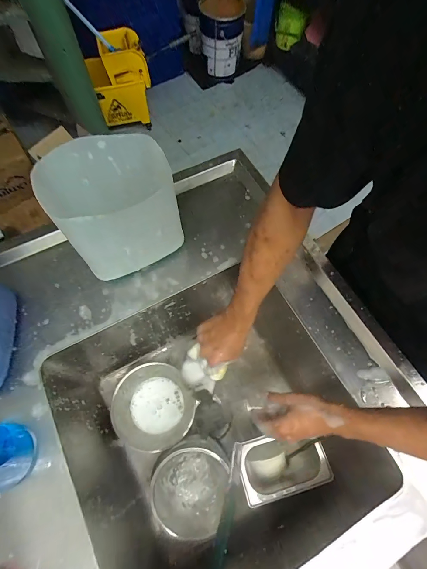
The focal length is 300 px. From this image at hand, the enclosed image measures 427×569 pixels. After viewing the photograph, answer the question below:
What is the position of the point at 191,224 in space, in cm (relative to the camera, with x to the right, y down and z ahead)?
(-4.7, -13.1, 64.3)

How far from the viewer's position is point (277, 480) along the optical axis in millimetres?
674

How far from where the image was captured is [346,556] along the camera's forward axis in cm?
43.0

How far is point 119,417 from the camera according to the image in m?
0.73

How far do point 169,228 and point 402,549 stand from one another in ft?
2.02

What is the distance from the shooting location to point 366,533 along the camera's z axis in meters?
0.44

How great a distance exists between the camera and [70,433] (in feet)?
2.09

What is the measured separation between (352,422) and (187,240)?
17.16 inches

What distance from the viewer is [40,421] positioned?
499 millimetres

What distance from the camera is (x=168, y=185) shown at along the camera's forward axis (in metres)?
0.55

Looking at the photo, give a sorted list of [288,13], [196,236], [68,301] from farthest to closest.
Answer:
[288,13] → [196,236] → [68,301]

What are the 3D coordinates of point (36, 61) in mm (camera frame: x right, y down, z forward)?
(-923, -1165, 1555)

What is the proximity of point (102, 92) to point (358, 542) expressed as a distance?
2160 mm

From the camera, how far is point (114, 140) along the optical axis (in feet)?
1.54

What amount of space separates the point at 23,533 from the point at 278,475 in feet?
1.63

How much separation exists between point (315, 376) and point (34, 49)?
200.3 centimetres

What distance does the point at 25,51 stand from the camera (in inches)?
62.01

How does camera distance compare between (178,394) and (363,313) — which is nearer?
(363,313)

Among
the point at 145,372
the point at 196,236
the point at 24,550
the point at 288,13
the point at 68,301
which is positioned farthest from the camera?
the point at 288,13

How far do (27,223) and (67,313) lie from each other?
1422 millimetres

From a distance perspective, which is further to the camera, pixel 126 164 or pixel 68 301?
pixel 68 301

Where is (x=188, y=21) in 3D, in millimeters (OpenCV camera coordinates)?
(-187, -1960, 2214)

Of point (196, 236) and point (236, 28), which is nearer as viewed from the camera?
point (196, 236)
